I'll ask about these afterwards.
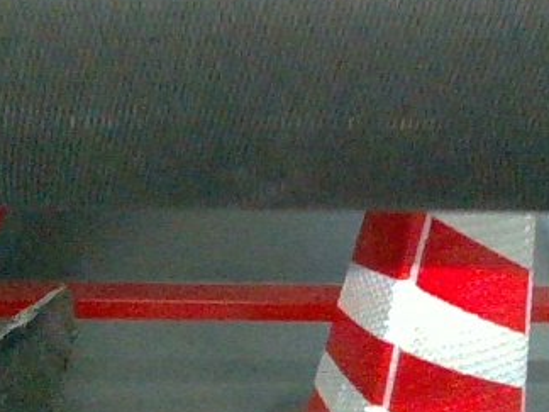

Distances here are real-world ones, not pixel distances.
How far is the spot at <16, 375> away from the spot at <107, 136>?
6.6 cm.
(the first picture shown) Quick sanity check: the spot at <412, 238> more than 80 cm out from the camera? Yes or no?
No.
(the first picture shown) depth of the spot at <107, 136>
14.4 cm.
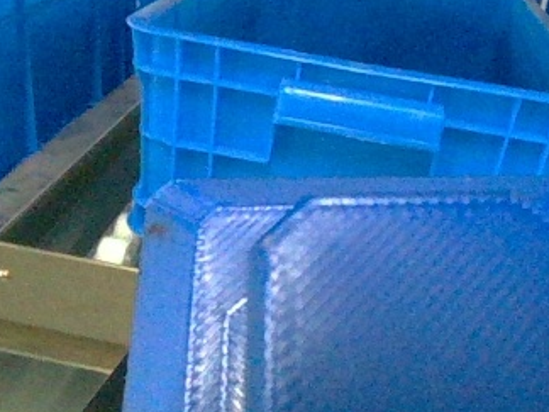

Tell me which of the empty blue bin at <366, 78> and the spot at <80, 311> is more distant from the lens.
The spot at <80, 311>.
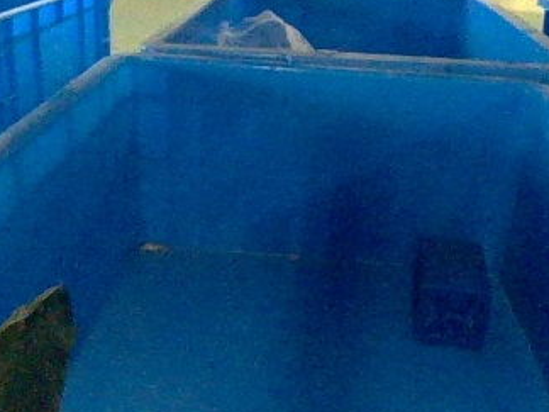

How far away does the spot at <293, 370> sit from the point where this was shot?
43.1 cm.
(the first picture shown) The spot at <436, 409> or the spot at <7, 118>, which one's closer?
The spot at <7, 118>.
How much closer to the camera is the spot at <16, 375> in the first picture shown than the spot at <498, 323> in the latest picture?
37.2 cm.
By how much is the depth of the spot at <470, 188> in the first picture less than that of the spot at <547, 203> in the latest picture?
27.9 cm.
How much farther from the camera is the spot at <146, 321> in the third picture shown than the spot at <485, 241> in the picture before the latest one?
40.3 cm.
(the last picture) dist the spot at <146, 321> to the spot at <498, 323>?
23.8 cm.
